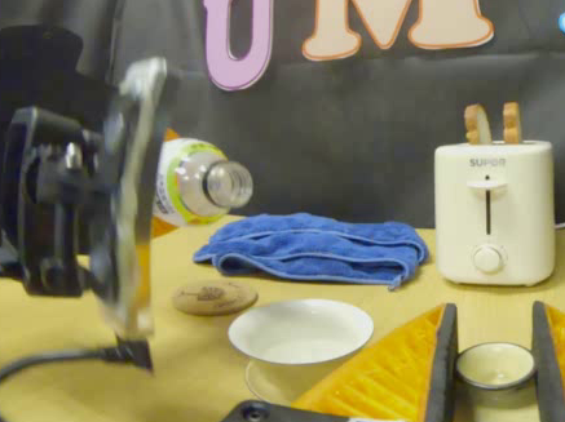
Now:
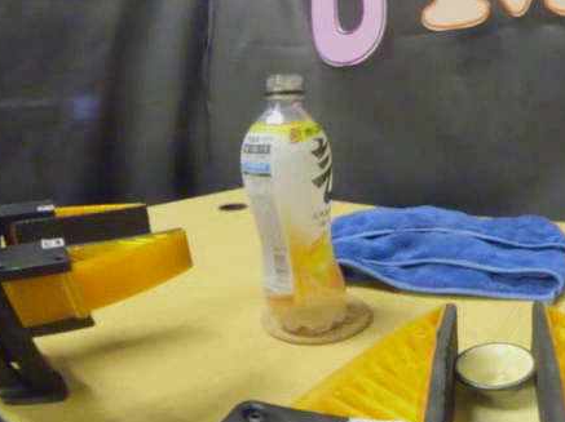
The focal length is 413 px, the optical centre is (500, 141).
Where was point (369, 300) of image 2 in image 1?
[255, 286]
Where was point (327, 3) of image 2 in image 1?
[221, 30]
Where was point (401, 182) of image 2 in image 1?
[280, 191]
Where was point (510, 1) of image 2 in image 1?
[378, 36]
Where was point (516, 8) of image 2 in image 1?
[383, 42]
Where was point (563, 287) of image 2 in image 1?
[409, 273]
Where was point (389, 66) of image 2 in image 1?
[273, 91]
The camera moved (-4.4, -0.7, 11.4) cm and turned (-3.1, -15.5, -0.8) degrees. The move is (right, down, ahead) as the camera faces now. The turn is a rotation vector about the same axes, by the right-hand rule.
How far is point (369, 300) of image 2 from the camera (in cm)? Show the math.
In image 1: (255, 286)
Lens distortion: too large to triangulate
Depth ~ 37.2 cm
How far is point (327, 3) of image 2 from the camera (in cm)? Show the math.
In image 1: (221, 30)
Lens distortion: too large to triangulate
Depth ~ 88.7 cm
